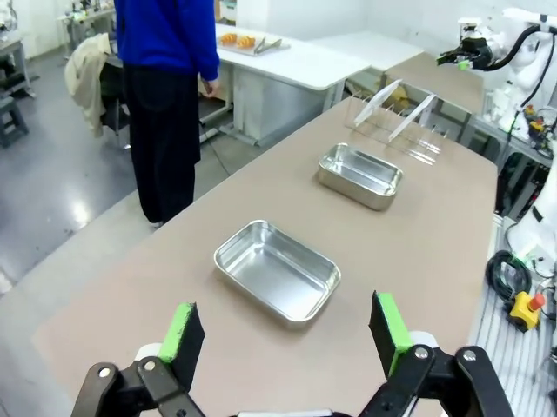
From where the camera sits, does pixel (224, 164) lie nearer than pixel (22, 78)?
yes

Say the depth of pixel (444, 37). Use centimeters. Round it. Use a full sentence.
The estimated depth of pixel (444, 37) from the camera is 247 cm.

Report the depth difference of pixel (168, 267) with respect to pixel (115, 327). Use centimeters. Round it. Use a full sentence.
The camera's distance to pixel (168, 267) is greater than its distance to pixel (115, 327) by 9 cm.

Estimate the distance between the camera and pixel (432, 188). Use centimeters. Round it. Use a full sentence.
The depth at pixel (432, 188) is 76 cm.

